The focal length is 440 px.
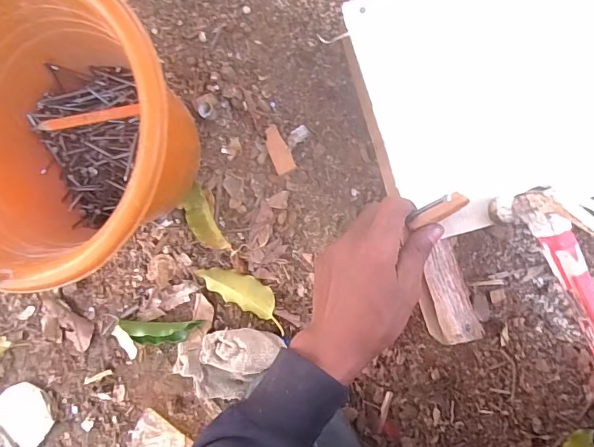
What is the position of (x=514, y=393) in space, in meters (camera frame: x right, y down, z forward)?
(0.207, 0.162, 0.419)

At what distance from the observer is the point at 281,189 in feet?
1.531

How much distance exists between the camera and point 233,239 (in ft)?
1.582

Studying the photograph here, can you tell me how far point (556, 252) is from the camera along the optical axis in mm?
317

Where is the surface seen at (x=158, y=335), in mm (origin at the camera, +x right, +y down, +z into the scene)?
(-147, 119, 477)

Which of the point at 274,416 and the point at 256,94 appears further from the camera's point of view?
the point at 256,94

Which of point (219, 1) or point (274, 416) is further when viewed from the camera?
point (219, 1)

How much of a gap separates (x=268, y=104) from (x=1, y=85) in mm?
253

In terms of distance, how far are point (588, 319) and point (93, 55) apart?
0.496m

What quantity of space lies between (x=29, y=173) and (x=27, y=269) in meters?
0.149

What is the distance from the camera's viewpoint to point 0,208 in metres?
0.422

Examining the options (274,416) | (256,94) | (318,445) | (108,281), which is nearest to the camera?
(274,416)

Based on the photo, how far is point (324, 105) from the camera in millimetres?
453

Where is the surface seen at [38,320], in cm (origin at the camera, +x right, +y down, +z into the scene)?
(-30.7, 11.5, 53.8)

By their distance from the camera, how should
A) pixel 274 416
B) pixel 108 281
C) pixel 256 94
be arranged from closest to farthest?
pixel 274 416
pixel 256 94
pixel 108 281

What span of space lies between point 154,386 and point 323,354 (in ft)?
0.894

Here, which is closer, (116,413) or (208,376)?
(208,376)

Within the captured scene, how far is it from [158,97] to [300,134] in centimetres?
17.3

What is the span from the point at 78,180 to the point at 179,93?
14.1 centimetres

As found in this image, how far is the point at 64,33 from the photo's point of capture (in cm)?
41.3

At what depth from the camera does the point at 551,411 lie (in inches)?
16.28

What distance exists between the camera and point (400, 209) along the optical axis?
33.6 centimetres

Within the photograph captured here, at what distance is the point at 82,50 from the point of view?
43.9 centimetres
